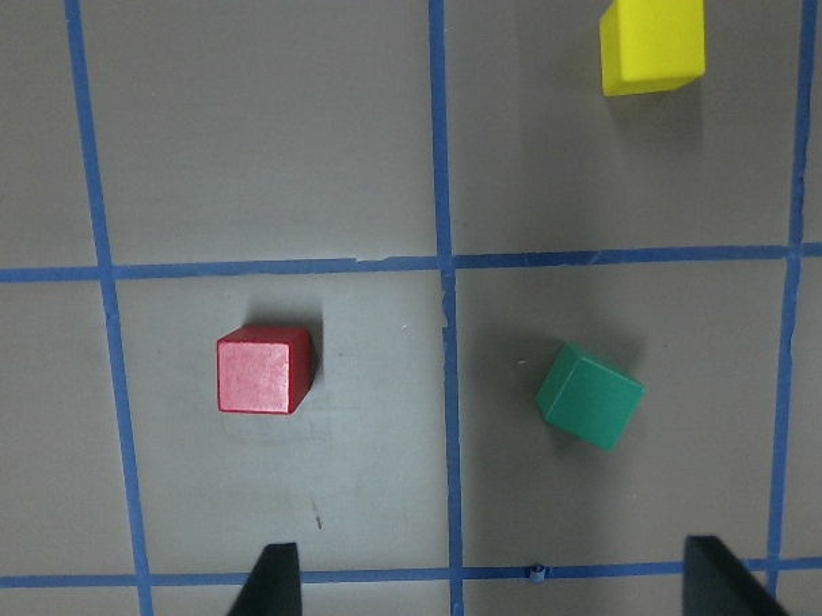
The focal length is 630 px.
How far is the red block laterally from where the fingertips are?
A: 12.5 centimetres left
B: 12.5 centimetres right

A

tcp to the red block along the approach axis, how far
A: 67.1 centimetres
B: 24.2 centimetres
C: 40.3 centimetres
D: 14.5 centimetres

B

